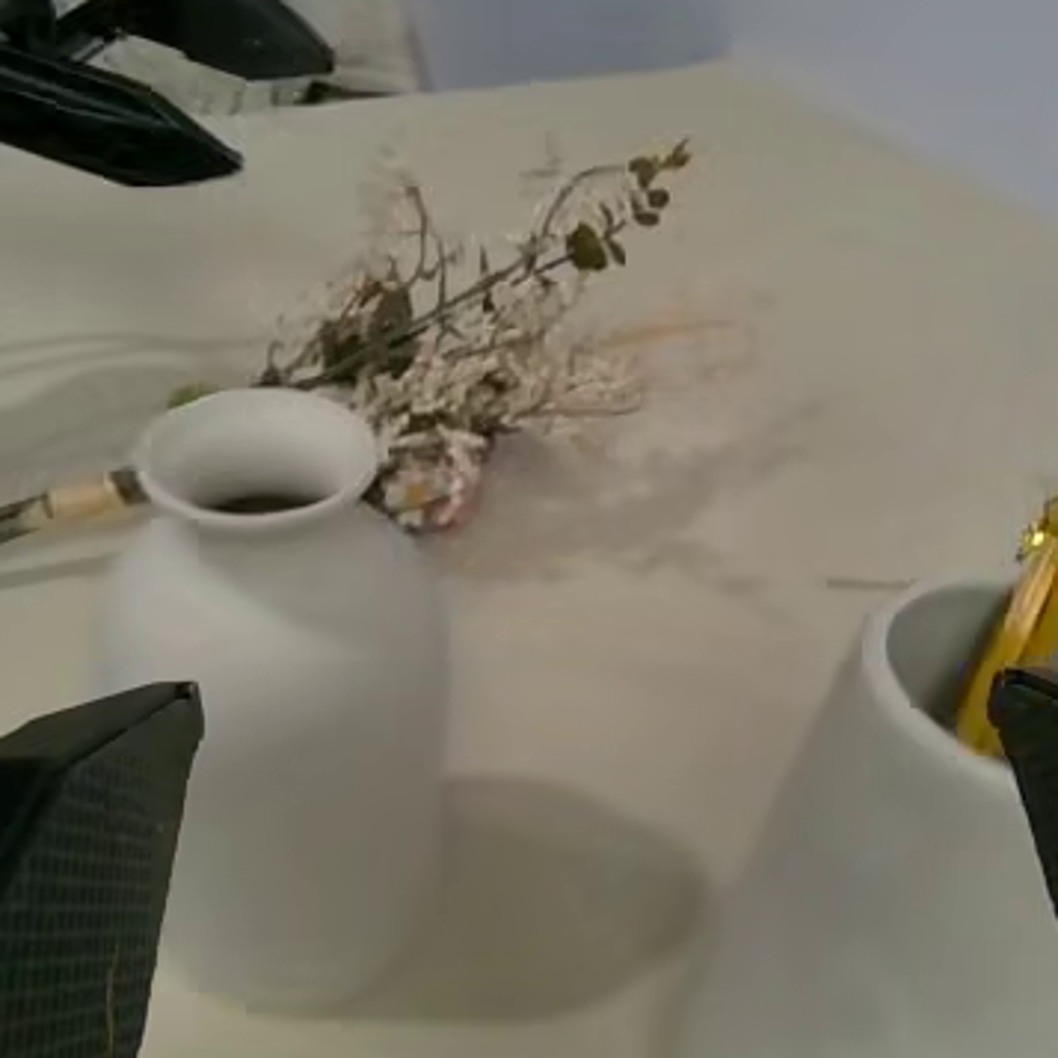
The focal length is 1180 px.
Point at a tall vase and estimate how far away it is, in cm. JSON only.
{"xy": [265, 591], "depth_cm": 22.0}
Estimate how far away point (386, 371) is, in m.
0.399
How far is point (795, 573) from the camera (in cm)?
43.5
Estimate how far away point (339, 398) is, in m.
0.396
